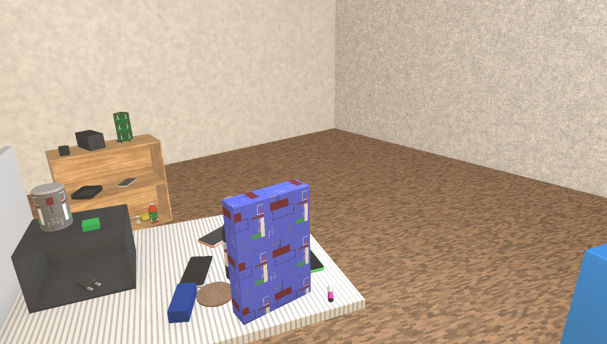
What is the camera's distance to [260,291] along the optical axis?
87.8 centimetres

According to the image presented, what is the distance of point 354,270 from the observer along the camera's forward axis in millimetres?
2256

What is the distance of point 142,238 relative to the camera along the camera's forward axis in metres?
1.260

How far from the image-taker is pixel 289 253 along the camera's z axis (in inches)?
35.43

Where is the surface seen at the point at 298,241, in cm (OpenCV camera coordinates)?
(-1.1, 16.7, 90.8)

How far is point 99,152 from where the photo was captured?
2.472m

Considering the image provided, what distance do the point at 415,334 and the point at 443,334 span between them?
0.129 m

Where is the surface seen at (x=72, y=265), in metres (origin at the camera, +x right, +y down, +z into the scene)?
(-0.673, 0.273, 1.108)

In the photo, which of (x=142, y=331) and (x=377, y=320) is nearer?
(x=142, y=331)

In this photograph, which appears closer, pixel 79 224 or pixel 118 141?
pixel 79 224

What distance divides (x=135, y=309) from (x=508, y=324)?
1.702 meters

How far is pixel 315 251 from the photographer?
1166mm

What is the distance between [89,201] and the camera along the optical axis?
98.74 inches

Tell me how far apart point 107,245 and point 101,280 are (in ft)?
0.462

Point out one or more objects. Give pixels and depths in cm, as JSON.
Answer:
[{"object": "phone", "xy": [197, 270], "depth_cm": 106.8}, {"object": "can", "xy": [51, 206], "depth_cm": 96.1}, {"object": "box", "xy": [268, 248], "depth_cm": 85.6}, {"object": "block", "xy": [182, 302], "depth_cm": 90.3}]

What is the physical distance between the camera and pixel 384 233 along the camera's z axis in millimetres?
2656

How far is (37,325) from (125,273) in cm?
22.8

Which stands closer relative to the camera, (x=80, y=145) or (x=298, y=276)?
(x=298, y=276)
